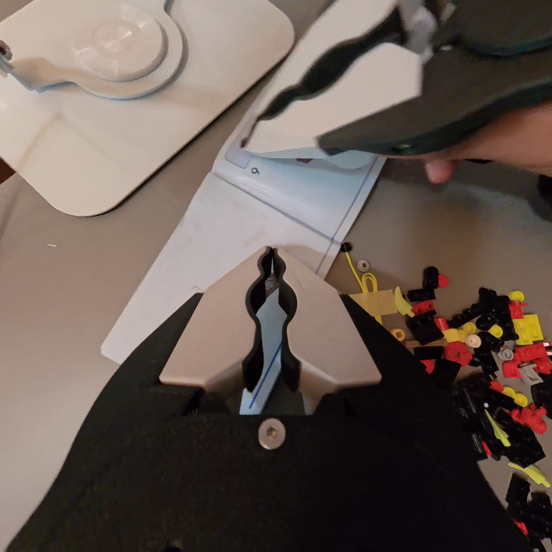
Of the surface at (125, 1) and the surface at (467, 367), the one with the larger depth is the surface at (125, 1).
Looking through the camera, the surface at (14, 347) is about 13.9 centimetres away.
The distance of the surface at (467, 367) from the surface at (14, 347) is about 28.0 centimetres.
The camera is separated from the surface at (346, 185) by 16.5 centimetres.
The picture puts the surface at (43, 47) at a depth of 16.7 centimetres.
Between the surface at (479, 371) and the surface at (333, 266), the distance is 11.4 centimetres.
The distance from the surface at (125, 1) to the surface at (346, 185) is 22.0 centimetres.
